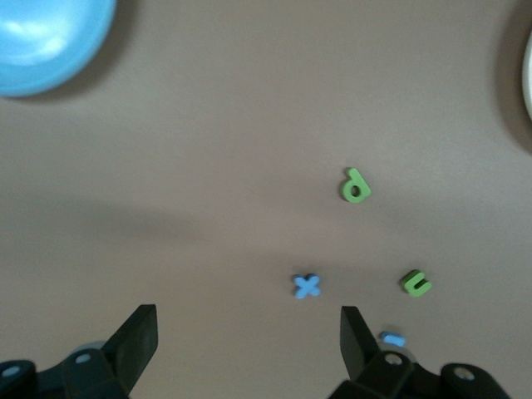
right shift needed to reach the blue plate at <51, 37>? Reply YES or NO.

NO

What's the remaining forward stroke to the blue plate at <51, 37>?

about 12.5 centimetres

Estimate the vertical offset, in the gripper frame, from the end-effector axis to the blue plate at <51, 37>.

up: 19.3 centimetres

